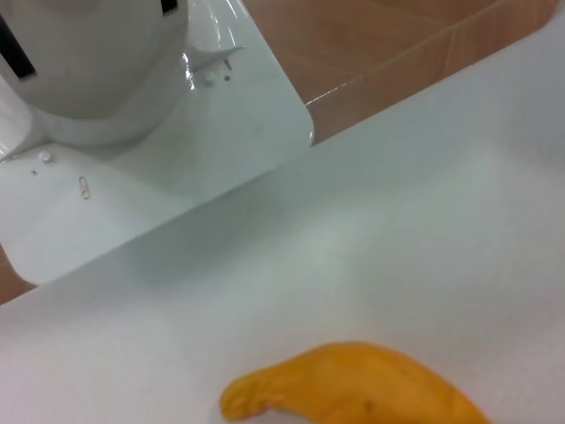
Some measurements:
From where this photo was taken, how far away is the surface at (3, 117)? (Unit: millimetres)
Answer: 710 mm
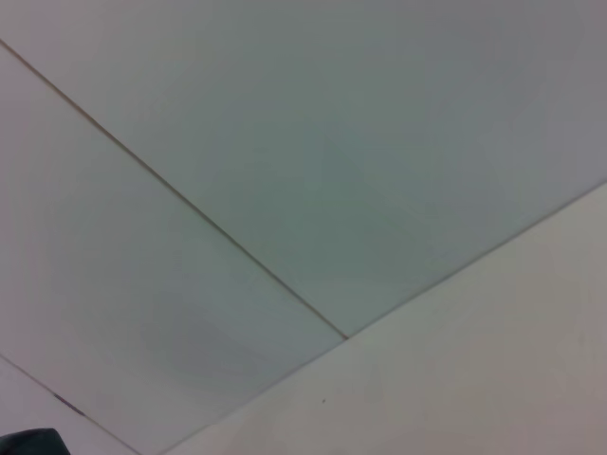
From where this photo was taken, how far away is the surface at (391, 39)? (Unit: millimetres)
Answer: 381 mm
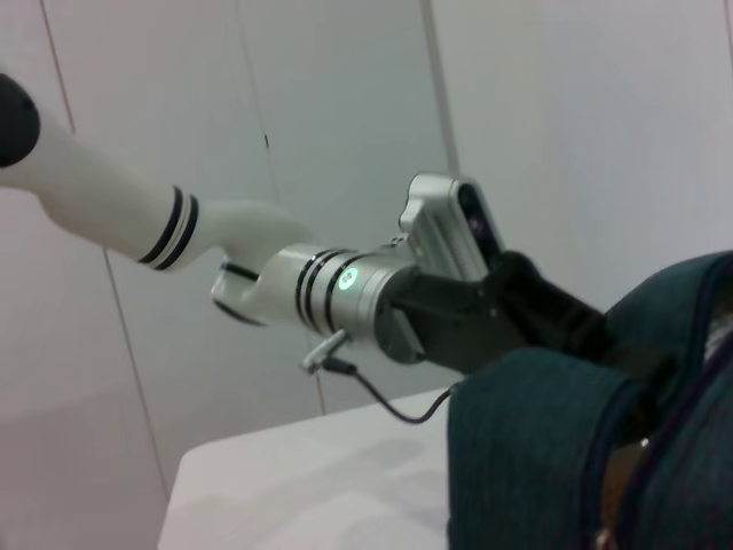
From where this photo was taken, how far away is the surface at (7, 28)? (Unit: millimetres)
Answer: 1456 mm
